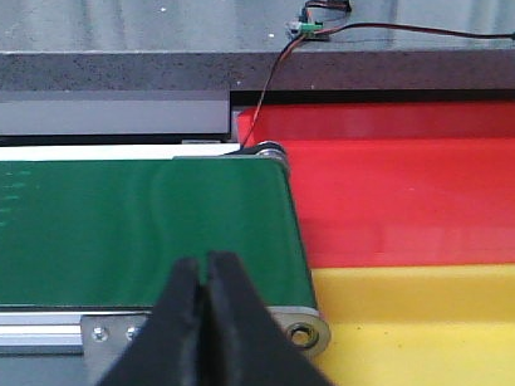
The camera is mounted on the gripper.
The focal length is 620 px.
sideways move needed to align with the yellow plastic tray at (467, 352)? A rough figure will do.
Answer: 145 mm right
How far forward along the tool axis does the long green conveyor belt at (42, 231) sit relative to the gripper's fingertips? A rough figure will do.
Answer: 207 mm
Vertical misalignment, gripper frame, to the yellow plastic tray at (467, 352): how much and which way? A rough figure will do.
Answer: 165 mm down
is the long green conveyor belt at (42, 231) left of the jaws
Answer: yes
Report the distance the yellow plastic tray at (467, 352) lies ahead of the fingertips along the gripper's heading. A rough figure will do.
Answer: 187 mm
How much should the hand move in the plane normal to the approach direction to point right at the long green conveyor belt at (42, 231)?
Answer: 93 mm left, then 102 mm down
